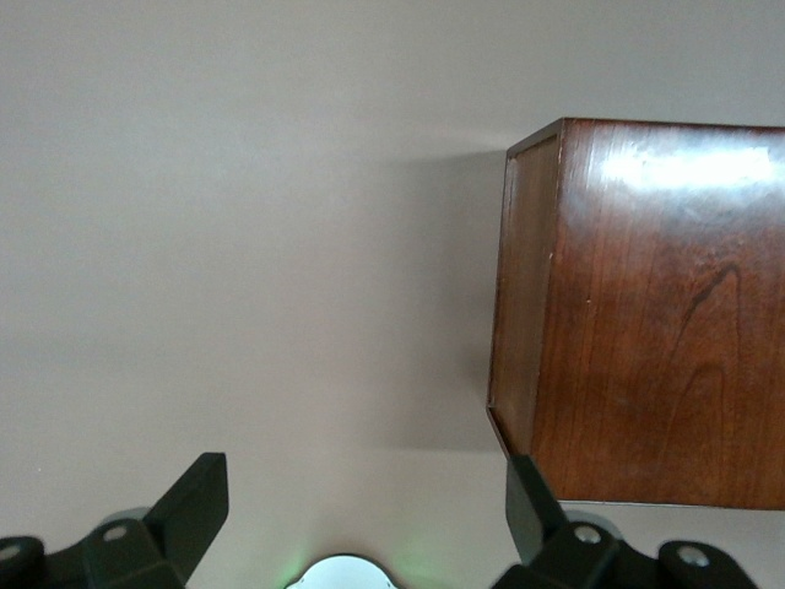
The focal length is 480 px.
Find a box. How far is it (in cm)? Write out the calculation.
Location: (650, 319)
Endpoints: (633, 501), (651, 123)
Size in pixels = √((651 - 633)² + (501 - 123)²) = 378 px
Real size ≈ 33.8 cm
Distance from the camera = focal length × real size / size in pixels = 480 × 33.8 / 378 = 42.9 cm
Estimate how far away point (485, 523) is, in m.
0.685
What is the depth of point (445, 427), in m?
0.659
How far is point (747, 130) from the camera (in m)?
0.385
